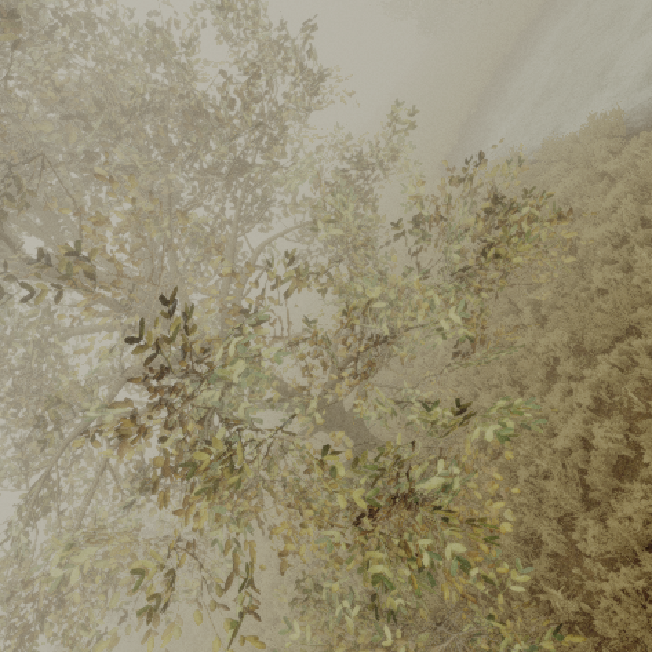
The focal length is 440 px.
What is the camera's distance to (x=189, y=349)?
3.04 metres

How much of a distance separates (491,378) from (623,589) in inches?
168

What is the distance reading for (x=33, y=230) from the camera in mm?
6842

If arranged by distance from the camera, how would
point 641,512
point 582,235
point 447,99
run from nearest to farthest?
point 641,512, point 582,235, point 447,99

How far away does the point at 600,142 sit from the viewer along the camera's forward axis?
11243 millimetres

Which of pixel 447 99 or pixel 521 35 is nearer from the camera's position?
pixel 521 35

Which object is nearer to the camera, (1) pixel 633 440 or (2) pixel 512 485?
(1) pixel 633 440

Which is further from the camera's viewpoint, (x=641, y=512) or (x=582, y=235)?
(x=582, y=235)

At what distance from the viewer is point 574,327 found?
8.83 m

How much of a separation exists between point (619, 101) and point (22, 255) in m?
14.6

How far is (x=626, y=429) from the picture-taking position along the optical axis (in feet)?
23.8

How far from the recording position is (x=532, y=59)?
18.8 metres

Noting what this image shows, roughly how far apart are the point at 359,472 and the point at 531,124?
16326 mm

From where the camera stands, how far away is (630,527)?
5986 mm

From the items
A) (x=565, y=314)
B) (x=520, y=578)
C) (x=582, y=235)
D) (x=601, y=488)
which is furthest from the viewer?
(x=582, y=235)

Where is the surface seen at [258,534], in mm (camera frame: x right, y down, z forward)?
(-2268, 6784, 14302)

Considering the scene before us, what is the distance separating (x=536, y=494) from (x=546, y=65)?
16.7 m

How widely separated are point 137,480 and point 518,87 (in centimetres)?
1992

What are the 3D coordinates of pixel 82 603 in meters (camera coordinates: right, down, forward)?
(-3.76, 4.24, 6.51)

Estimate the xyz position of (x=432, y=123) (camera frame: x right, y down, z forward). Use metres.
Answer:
(5.60, -10.96, 24.26)

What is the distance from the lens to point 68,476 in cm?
747
